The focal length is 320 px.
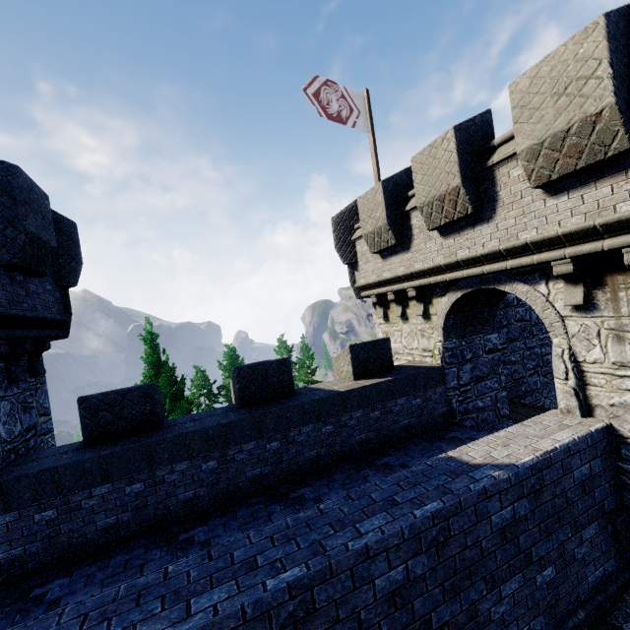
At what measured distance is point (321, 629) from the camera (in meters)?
3.28

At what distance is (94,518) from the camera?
5.56m

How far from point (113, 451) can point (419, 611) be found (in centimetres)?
538

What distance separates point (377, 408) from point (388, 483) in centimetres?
335

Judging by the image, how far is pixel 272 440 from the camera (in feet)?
22.4

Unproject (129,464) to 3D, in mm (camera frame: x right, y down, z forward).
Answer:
(-3412, 2743, 5793)

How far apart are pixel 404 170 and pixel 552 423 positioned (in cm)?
725

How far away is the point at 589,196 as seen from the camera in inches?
196

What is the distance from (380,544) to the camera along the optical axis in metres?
3.60

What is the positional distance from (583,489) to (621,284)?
11.1 ft

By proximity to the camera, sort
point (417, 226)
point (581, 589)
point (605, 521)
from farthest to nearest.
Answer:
point (417, 226) > point (605, 521) > point (581, 589)

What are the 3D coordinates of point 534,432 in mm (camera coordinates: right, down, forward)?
(3816, 2050, 5488)

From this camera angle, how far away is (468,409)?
8.99 metres

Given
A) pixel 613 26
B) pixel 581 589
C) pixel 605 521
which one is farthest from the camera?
pixel 605 521

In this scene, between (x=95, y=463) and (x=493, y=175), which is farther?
(x=493, y=175)

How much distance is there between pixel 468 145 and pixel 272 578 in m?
7.95

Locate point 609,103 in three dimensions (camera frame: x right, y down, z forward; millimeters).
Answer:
(3959, -2836, 4230)

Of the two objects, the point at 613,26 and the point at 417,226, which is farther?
the point at 417,226

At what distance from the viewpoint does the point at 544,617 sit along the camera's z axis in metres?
4.59

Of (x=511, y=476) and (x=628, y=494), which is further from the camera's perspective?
(x=628, y=494)

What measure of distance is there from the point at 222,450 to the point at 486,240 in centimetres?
703

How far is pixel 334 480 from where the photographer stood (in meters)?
6.80

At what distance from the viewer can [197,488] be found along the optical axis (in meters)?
6.22
